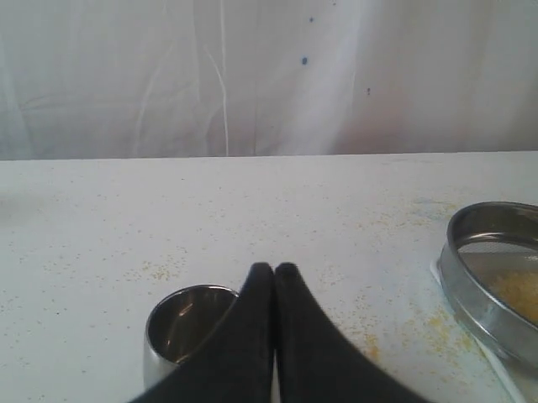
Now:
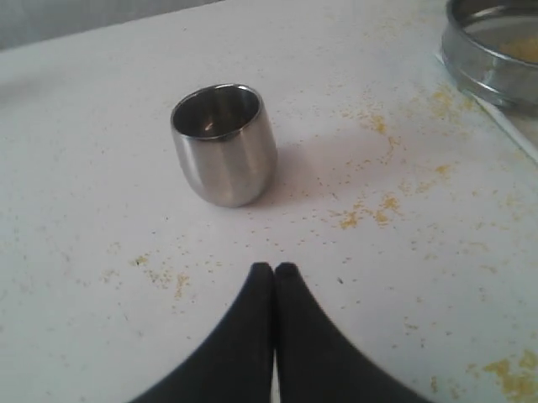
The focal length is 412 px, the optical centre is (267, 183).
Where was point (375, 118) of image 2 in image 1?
[368, 337]
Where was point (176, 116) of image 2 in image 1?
[152, 320]
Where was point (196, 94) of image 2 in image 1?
[180, 292]
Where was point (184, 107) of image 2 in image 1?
[162, 309]
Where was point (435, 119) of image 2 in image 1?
[433, 355]
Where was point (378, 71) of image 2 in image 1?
[373, 275]
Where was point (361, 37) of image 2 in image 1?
[356, 228]
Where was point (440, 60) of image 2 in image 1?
[436, 278]
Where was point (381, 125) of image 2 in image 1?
[375, 349]
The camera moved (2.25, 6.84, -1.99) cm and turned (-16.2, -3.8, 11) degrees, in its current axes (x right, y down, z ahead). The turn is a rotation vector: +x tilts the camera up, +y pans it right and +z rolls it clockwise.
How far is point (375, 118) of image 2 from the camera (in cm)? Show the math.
Same point in image 1: (368, 337)
Lens distortion: small
Without the rotation = (368, 337) rotated by (16.2, 3.8, -11) degrees = (407, 193)
Parallax in y = 193 - 118 = 75 px
Pixels from centre = 193 - 183 = 10 px
Depth = (focal length * move down - pixels from centre * move ahead) / parallax = (412 * 6.84 - 10 * (-1.99)) / 75 = (2818.08 - (-19.9)) / 75 = 2837.98 / 75 = 37.8 cm
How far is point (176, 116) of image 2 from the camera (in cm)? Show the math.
Same point in image 1: (152, 320)
Lens distortion: small
Without the rotation = (152, 320) rotated by (16.2, 3.8, -11) degrees = (202, 214)
Parallax in y = 214 - 116 = 98 px
Pixels from centre = 214 - 183 = 31 px
Depth = (focal length * move down - pixels from centre * move ahead) / parallax = (412 * 6.84 - 31 * (-1.99)) / 98 = (2818.08 - (-61.69)) / 98 = 2879.77 / 98 = 29.4 cm
